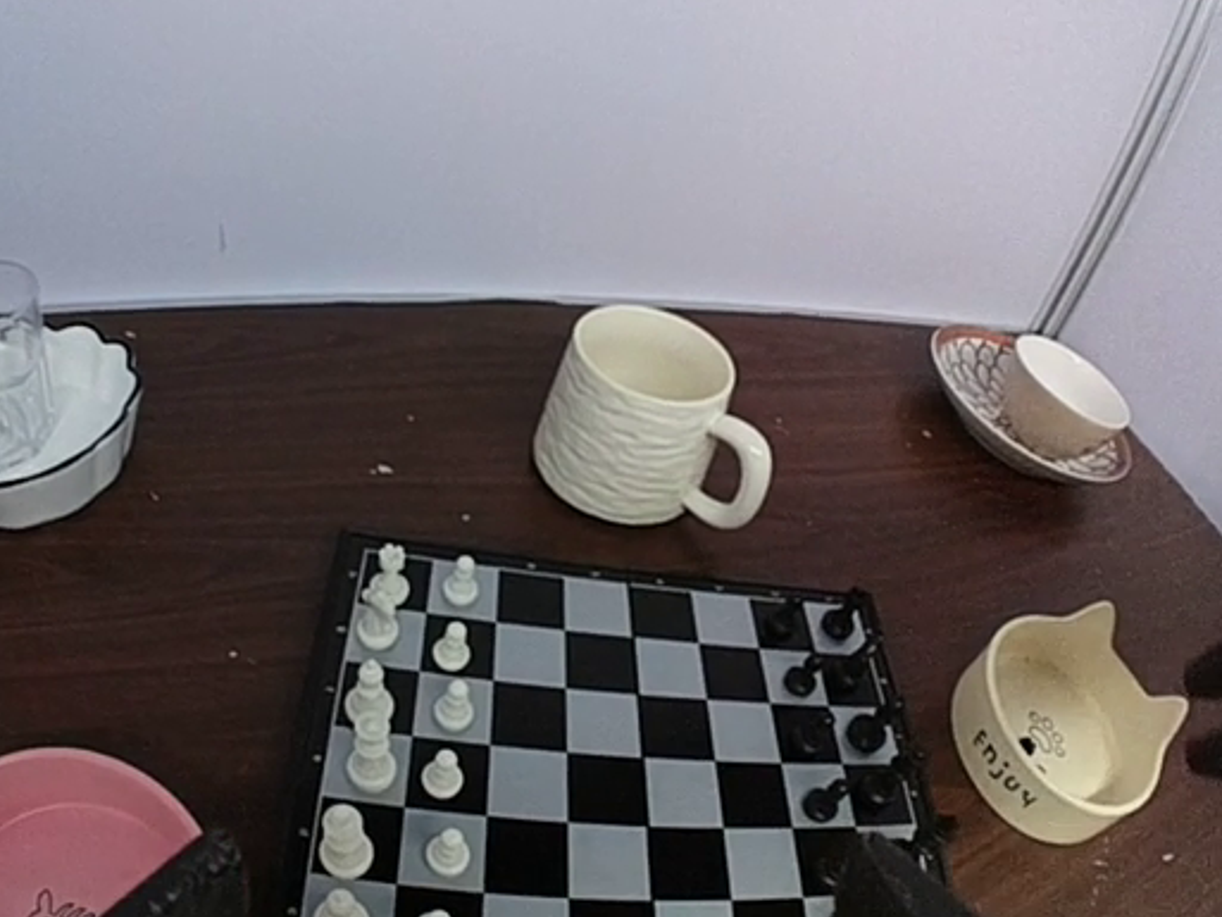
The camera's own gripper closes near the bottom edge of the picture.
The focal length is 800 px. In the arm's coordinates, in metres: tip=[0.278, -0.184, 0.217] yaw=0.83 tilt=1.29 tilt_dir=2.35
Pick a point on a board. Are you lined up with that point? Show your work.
Board: at (653, 872)
Going straight down, the gripper lands: below the picture
Offset right in the picture ~ 0.078 m
Offset up in the picture ~ 0.077 m
Picture right, in the arm's axes = (cos(yaw), sin(yaw)) = (cos(0.83), sin(0.83)) = (0.675, 0.738)
Picture up, in the arm's axes = (-sin(yaw), cos(yaw)) = (-0.738, 0.675)
Move = offset right * picture right + offset up * picture up = 0.078 * (0.675, 0.738) + 0.077 * (-0.738, 0.675) = (-0.004, 0.110) m
Target = tip + move = (0.278, -0.184) + (-0.004, 0.110) = (0.274, -0.074) m
Length of the move = sqrt((-0.004)**2 + 0.110**2) = 0.110 m
Lined up (within 0.02 m)? 0.110 >= 0.02, so no
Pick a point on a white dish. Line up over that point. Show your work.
White dish: at (94, 375)
Going straight down, the gripper lands: below the picture
Offset right in the picture ~ -0.233 m
Offset up in the picture ~ 0.310 m
Picture right, in the arm's axes = (cos(yaw), sin(yaw)) = (cos(0.83), sin(0.83)) = (0.675, 0.738)
Picture up, in the arm's axes = (-sin(yaw), cos(yaw)) = (-0.738, 0.675)
Move = offset right * picture right + offset up * picture up = -0.233 * (0.675, 0.738) + 0.310 * (-0.738, 0.675) = (-0.386, 0.037) m
Target = tip + move = (0.278, -0.184) + (-0.386, 0.037) = (-0.108, -0.147) m
Length of the move = sqrt((-0.386)**2 + 0.037**2) = 0.388 m
Already lined up (within 0.02 m)? 0.388 >= 0.02, so no
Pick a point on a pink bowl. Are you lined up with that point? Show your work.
Pink bowl: at (41, 837)
Going straight down, the gripper lands: below the picture
Offset right in the picture ~ -0.158 m
Offset up in the picture ~ 0.055 m
Picture right, in the arm's axes = (cos(yaw), sin(yaw)) = (cos(0.83), sin(0.83)) = (0.675, 0.738)
Picture up, in the arm's axes = (-sin(yaw), cos(yaw)) = (-0.738, 0.675)
Move = offset right * picture right + offset up * picture up = -0.158 * (0.675, 0.738) + 0.055 * (-0.738, 0.675) = (-0.147, -0.079) m
Target = tip + move = (0.278, -0.184) + (-0.147, -0.079) = (0.131, -0.263) m
Length of the move = sqrt((-0.147)**2 + (-0.079)**2) = 0.167 m
Lined up (within 0.02 m)? 0.167 >= 0.02, so no
